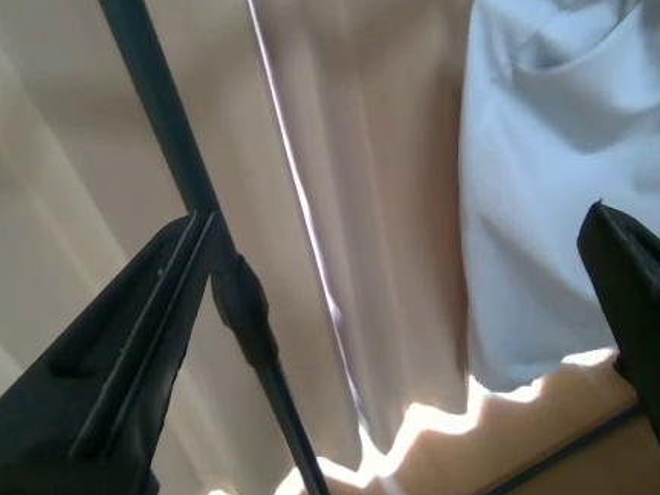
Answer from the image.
camera to the point at (590, 480) distance pls
In cm, please. -> 86.2 cm.
How far back is the point at (633, 451) relative to the point at (313, 104), as seen by the camera? In cm, please. -> 42.7 cm.
How far away from the viewer does the point at (313, 254) sit? In cm, please. -> 55.7 cm.
Which is more close to camera, the point at (312, 246) or the point at (48, 20)? -> The point at (48, 20).
how far away is the point at (193, 57) from the camera in this shot
In cm, please. -> 40.7 cm.
Please give distance of the point at (313, 104) from the point at (312, 246). In cm, please. -> 16.2 cm.
